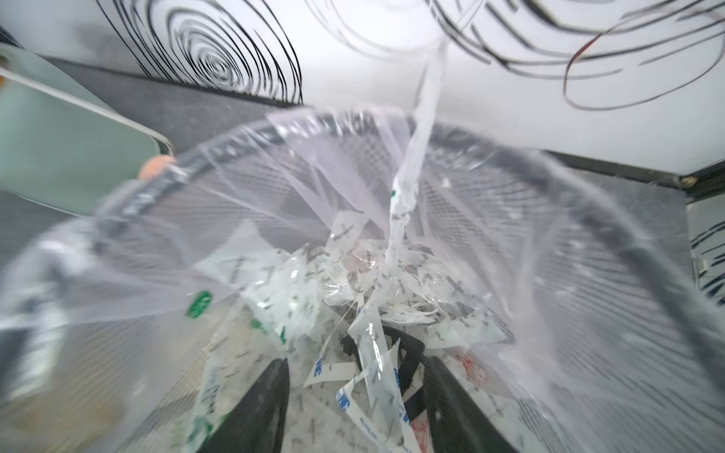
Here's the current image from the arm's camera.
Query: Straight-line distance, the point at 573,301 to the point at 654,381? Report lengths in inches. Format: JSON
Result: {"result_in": 1.1}
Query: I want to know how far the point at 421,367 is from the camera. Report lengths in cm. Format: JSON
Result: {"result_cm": 18.5}
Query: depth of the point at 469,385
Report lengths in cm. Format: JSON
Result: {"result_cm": 15.9}
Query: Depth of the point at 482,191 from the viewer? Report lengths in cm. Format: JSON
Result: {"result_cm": 9.6}
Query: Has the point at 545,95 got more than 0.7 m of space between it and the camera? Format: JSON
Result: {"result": false}
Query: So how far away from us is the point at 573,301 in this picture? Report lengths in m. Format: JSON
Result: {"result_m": 0.097}
